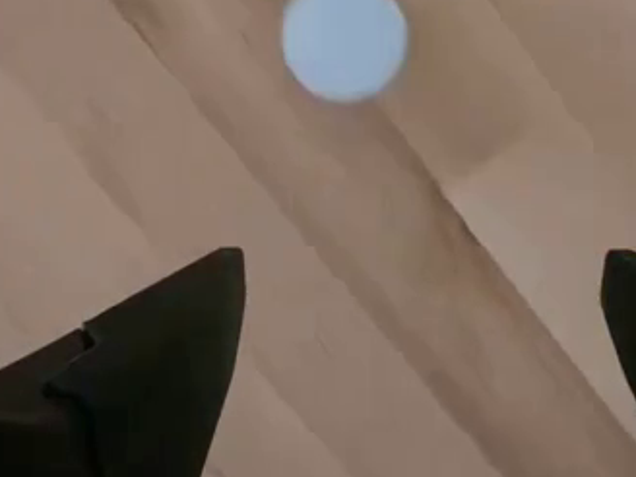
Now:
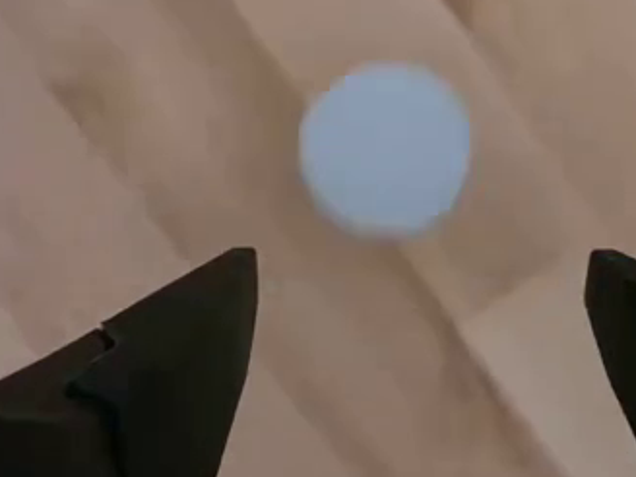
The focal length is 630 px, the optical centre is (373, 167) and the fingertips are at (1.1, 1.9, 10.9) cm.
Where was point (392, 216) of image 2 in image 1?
[347, 85]
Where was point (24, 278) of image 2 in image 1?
[105, 153]
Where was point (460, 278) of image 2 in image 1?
[443, 150]
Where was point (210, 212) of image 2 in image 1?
[236, 94]
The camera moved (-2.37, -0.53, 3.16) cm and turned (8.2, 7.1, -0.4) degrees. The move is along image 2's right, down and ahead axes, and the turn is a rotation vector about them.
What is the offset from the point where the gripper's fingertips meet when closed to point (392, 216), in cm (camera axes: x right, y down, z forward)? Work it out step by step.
Match in image 1: (347, 85)
Lens distortion: small
Corrected for the turn = (347, 85) rotated by (-8.2, -7.1, 0.4) degrees = (269, 175)
Parallax in x = 269 - 392 = -123 px
Pixels from centre = 269 - 373 = -104 px
Depth = (focal length * move right - pixels from centre * move ahead) / parallax = (630 * (-2.37) - (-104) * 3.16) / (-123) = (-1493.1 - (-328.64)) / (-123) = -1164.46 / (-123) = 9.5 cm
Right of the camera = (x - centre x) * depth / focal length = (392 - 373) * 9.5 / 630 = 0.3 cm
Down from the camera = (y - centre y) * depth / focal length = (216 - 167) * 9.5 / 630 = 0.7 cm
Offset = (right, down, depth) - fingertips = (0.3, 0.7, 9.5) - (1.1, 1.9, 10.9) = (-0.8, -1.2, -1.4) cm
Between the fingers? maybe
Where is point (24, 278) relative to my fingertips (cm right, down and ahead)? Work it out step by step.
Match in image 1: (105, 153)
Lens distortion: small
Corrected for the turn = (105, 153) rotated by (-8.2, -7.1, 0.4) degrees = (4, 243)
Parallax in y = 243 - 278 = -35 px
Pixels from centre = 243 - 167 = 76 px
Depth = (focal length * move down - pixels from centre * move ahead) / parallax = (630 * (-0.53) - 76 * 3.16) / (-35) = (-333.9 - 240.16) / (-35) = -574.06 / (-35) = 16.4 cm
Right of the camera = (x - centre x) * depth / focal length = (24 - 373) * 16.4 / 630 = -9.1 cm
Down from the camera = (y - centre y) * depth / focal length = (278 - 167) * 16.4 / 630 = 2.9 cm
Offset = (right, down, depth) - fingertips = (-9.1, 2.9, 16.4) - (1.1, 1.9, 10.9) = (-10.2, 1.0, 5.5) cm
Between the fingers? no
